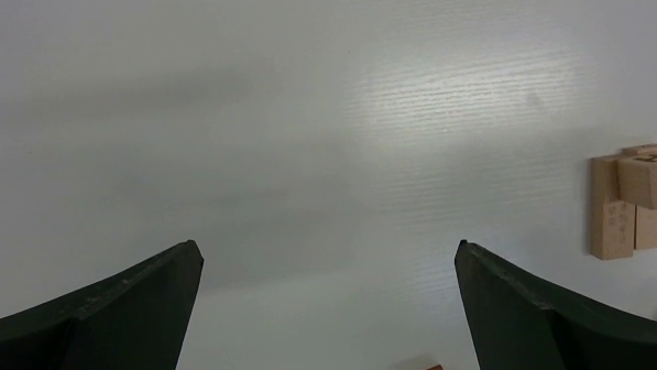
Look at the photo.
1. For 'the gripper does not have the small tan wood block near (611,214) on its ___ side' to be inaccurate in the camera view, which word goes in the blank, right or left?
right
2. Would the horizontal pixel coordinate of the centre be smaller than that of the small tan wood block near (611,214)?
yes
